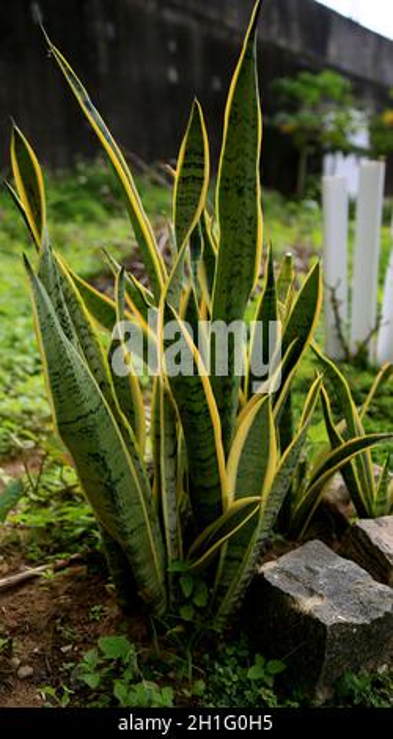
Q1. Before I go further, how long is the upright pointed leaf @ (99, 455)?
a) 3.3 feet
b) 2.0 feet
c) 8.5 feet
d) 5.3 feet
A1. b

Q2. How long do you think the white fence post @ (367, 253) is?
a) 2.1 feet
b) 0.7 feet
c) 1.2 feet
d) 3.6 feet
A2. a

Q3. In this image, is the upright pointed leaf @ (99, 455) narrower than 0.38 feet?
a) Yes
b) No
A3. a

